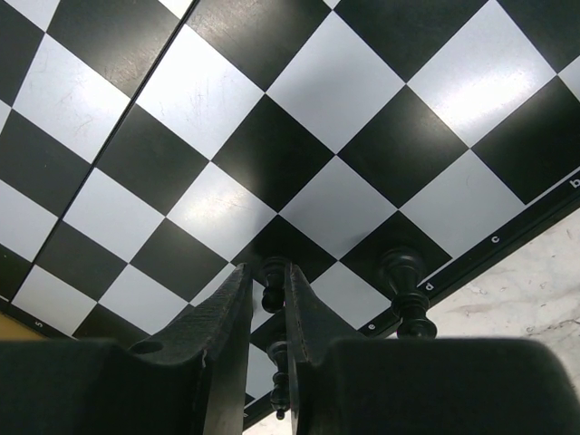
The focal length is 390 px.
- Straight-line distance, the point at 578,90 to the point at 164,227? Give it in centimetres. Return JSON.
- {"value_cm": 15.0}
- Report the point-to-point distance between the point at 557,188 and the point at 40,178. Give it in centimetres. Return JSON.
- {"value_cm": 19.0}
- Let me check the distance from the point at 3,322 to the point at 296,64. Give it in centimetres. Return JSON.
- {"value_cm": 18.9}
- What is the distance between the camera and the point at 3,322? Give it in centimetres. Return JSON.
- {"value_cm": 19.1}
